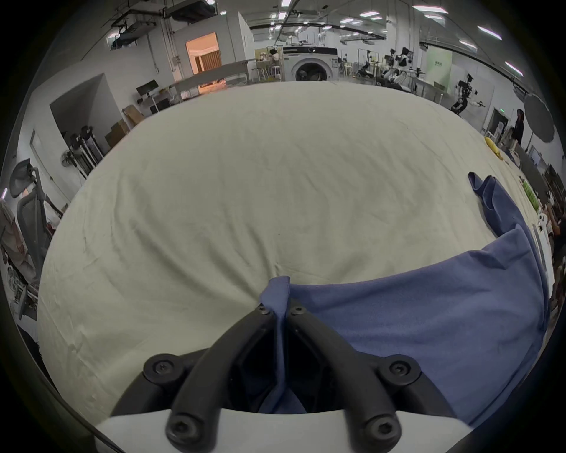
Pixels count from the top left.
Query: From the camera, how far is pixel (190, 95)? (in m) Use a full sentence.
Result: Measured from the camera, pixel (190, 95) is 4.244 meters away.
